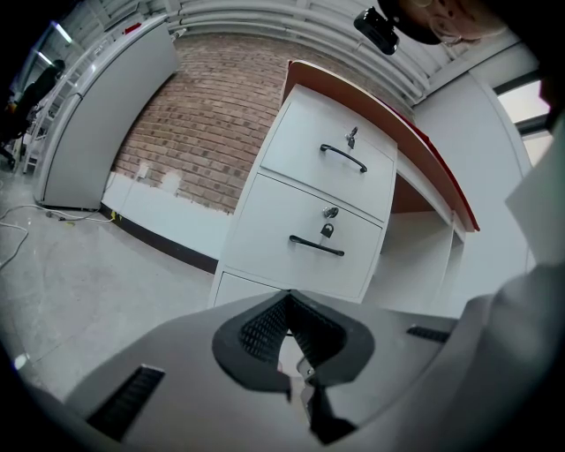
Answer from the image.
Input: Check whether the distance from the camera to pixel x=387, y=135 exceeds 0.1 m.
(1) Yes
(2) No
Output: (1) Yes
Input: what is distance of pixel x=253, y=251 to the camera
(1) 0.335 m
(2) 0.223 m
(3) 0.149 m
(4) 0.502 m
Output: (2) 0.223 m
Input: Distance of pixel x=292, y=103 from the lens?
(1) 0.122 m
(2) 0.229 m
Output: (2) 0.229 m
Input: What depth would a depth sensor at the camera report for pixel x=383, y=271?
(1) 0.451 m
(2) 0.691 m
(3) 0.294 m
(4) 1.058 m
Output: (2) 0.691 m
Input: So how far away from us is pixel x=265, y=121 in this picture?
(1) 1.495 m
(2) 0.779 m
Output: (2) 0.779 m
